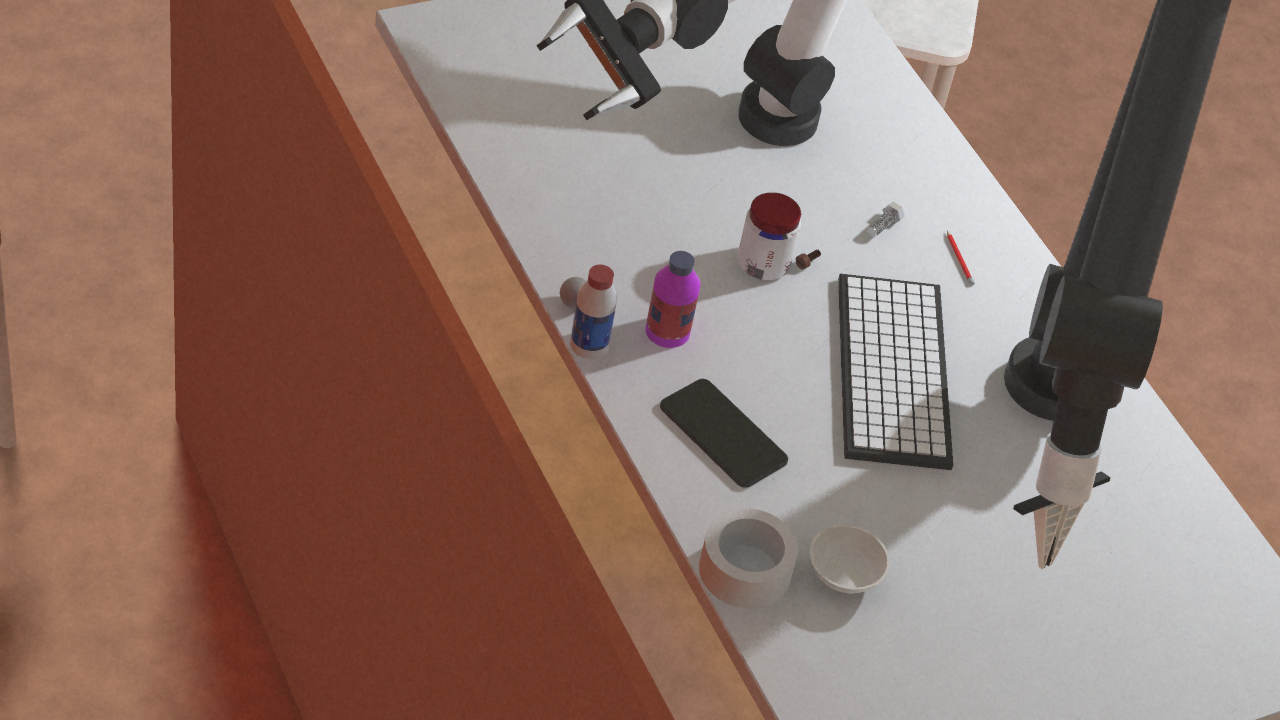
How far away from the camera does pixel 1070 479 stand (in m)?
2.51

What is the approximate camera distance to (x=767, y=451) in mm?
2906

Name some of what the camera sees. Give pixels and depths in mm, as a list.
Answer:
- bowl (849, 558): 2818 mm
- phone (724, 433): 2916 mm

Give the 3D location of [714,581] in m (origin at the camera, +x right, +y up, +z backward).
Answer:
(0.083, -0.248, -2.747)

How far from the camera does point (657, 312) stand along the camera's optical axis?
2.98 m

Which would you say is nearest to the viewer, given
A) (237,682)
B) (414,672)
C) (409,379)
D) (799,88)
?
(409,379)

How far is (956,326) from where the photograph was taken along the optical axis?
3099 mm

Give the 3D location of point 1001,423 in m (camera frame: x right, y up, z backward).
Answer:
(0.441, -0.078, -2.997)

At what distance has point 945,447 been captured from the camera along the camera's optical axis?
293.5 cm

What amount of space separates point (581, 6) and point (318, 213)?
413 millimetres

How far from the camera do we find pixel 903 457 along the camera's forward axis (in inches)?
114.96

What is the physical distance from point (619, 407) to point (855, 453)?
286mm

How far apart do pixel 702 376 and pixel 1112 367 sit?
68.4cm

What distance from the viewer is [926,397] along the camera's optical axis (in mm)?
2986

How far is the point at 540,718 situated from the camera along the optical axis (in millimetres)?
2470

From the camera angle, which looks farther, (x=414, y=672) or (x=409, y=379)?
(x=414, y=672)

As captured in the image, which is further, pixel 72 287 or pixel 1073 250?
pixel 72 287

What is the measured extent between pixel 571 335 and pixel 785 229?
302 mm
